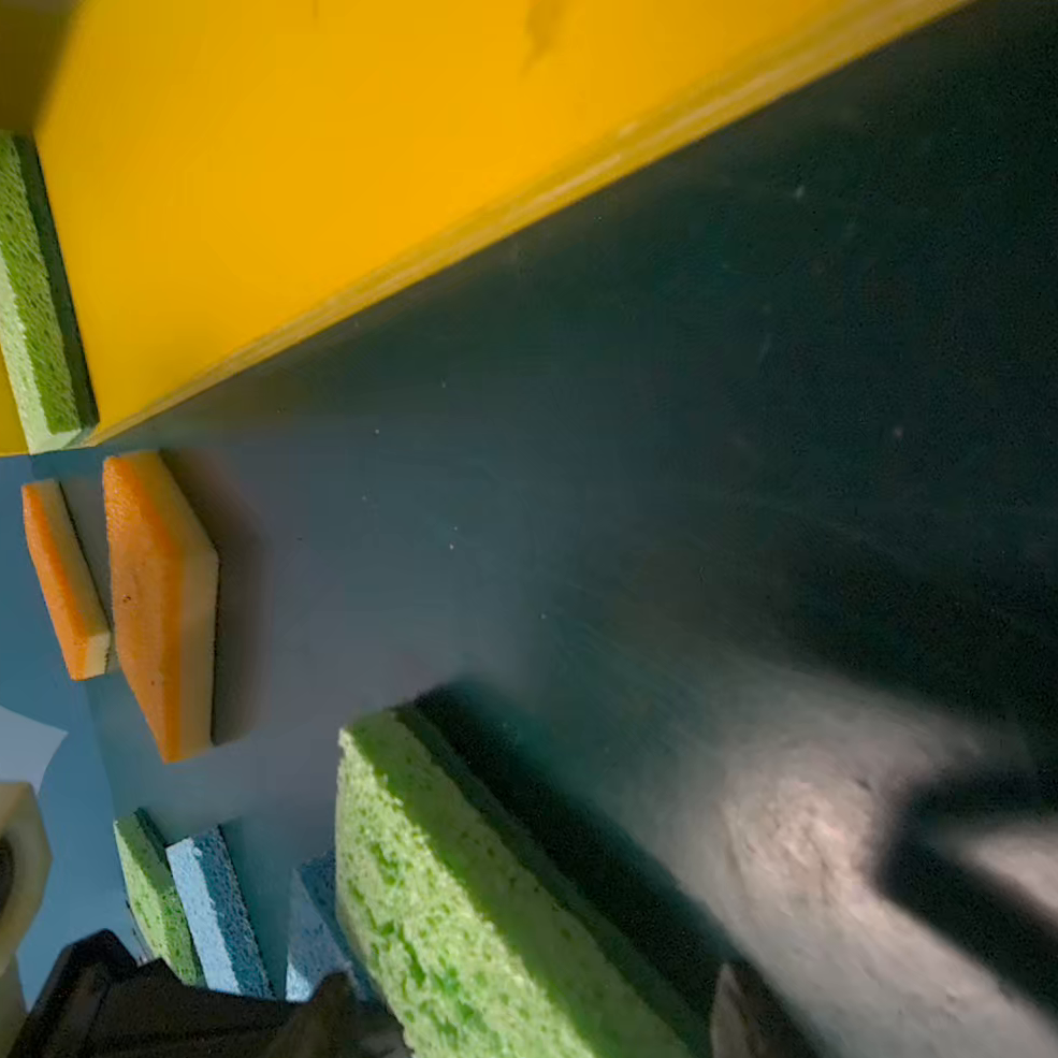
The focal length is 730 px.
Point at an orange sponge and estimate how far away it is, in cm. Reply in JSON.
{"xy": [162, 556], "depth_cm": 26.9}
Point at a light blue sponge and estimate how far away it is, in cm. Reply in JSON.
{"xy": [205, 879], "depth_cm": 35.5}
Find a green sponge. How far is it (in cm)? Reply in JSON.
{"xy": [4, 180], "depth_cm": 29.6}
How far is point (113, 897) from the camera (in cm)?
71.0
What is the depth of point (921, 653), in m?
0.087
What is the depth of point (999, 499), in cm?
7.8
